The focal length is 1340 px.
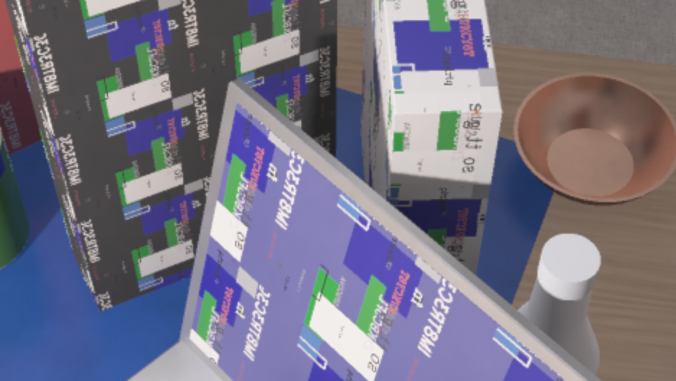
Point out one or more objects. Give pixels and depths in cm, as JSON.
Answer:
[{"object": "box", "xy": [428, 55], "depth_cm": 71.5}, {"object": "bowl", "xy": [597, 139], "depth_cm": 101.7}]

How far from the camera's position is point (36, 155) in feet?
3.310

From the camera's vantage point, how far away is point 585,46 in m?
2.084

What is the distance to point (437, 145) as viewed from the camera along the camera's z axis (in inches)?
28.02

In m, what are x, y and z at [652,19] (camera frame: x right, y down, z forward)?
(0.500, -0.272, 2.122)

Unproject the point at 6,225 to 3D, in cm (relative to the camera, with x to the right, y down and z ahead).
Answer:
(-22.5, 2.4, 91.8)

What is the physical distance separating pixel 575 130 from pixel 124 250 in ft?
1.183

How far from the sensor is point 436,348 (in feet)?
2.335

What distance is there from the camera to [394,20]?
0.730 m

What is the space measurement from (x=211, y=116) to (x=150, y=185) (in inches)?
2.48

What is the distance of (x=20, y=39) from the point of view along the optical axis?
2.474 ft

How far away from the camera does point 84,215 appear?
84.0 cm

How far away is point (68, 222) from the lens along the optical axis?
2.946 feet
